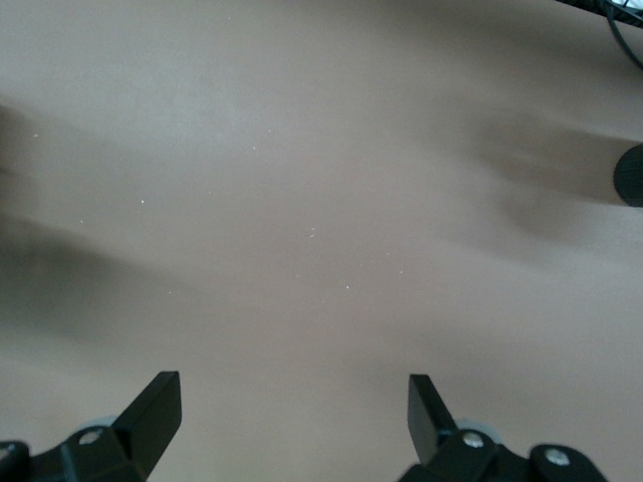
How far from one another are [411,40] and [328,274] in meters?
0.365

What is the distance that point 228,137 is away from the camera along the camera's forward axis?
58.1 cm

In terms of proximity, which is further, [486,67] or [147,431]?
[486,67]

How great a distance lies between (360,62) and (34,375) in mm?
718

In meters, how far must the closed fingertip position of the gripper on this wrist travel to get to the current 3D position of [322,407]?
0.510

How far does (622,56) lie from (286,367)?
0.680 metres

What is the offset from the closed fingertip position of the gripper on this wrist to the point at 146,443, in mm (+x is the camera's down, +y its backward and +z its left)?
(3, 43, 45)

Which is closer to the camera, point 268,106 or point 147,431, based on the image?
point 147,431

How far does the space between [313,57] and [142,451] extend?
1.835 feet

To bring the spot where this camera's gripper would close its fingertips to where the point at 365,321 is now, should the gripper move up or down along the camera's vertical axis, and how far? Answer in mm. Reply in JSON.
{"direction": "down", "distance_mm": 65}

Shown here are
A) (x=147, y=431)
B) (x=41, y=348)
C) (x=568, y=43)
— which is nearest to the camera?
(x=147, y=431)

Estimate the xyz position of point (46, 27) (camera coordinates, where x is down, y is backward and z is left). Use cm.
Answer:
(-31.7, -56.8, 40.8)

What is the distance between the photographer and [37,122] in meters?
0.584

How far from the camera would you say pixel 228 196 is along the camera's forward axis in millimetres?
592

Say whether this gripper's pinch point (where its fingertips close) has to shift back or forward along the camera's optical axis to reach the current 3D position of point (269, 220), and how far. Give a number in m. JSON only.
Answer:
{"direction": "forward", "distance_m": 0.431}

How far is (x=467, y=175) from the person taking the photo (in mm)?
581

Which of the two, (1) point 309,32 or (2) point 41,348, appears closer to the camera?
(1) point 309,32

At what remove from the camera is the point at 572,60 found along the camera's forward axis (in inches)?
21.96

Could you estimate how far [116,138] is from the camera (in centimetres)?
58.5

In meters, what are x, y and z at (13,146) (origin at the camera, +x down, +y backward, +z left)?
(-0.148, -0.589, 0.475)

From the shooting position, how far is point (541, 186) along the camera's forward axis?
0.580 metres

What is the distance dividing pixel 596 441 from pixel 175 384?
0.744m

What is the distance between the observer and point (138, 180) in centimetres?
59.2

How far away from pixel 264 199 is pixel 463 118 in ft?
1.045

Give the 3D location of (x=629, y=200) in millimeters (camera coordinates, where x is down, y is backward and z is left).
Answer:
(-62, -563, -446)

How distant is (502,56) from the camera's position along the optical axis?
55.9cm

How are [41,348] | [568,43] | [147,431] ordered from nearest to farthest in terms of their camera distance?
[147,431] < [568,43] < [41,348]
